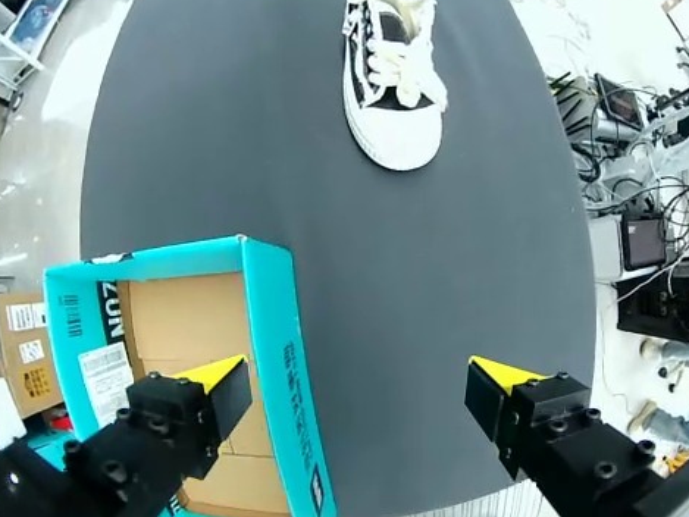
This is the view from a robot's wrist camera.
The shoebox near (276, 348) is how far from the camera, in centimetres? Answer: 21.7 centimetres.
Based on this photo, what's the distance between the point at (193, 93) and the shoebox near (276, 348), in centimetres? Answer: 34.3 centimetres.
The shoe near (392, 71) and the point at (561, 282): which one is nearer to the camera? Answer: The shoe near (392, 71).
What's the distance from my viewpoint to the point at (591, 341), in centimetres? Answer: 30.4 centimetres.
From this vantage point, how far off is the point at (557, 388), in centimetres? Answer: 7.1 centimetres.
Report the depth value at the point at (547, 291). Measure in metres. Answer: 0.310 metres.
